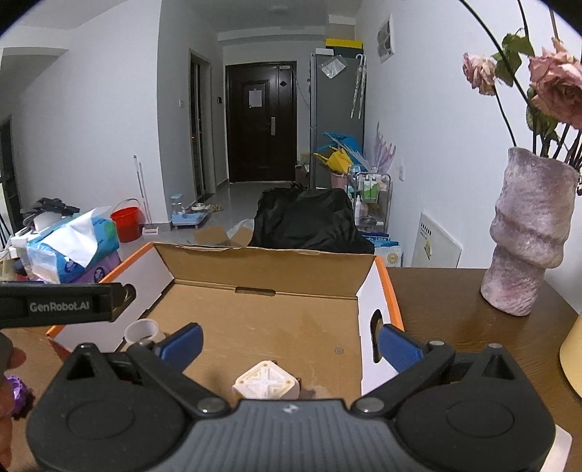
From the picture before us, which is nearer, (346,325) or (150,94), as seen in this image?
(346,325)

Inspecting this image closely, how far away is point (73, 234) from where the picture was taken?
0.959ft

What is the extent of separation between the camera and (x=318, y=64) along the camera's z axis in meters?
2.17

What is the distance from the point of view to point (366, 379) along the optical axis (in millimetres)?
232

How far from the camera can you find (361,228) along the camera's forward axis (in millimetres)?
1864

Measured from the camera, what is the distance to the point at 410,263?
1.41m

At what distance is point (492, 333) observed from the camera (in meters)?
0.28

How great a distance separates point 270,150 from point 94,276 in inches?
170.95

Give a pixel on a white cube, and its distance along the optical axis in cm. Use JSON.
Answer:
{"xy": [267, 383], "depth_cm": 20.5}

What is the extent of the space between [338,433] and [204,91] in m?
4.22

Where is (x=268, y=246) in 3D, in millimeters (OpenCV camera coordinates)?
(-112, -74, 1281)

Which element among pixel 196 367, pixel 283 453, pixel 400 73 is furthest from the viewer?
pixel 400 73

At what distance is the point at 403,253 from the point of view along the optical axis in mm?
1531

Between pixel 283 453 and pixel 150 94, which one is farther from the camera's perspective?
pixel 150 94

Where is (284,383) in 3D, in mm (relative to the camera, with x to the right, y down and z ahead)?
(-6, 99, 206)

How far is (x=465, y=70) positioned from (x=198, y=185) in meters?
3.57

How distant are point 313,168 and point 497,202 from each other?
257.5 centimetres

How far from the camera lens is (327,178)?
8.703 feet
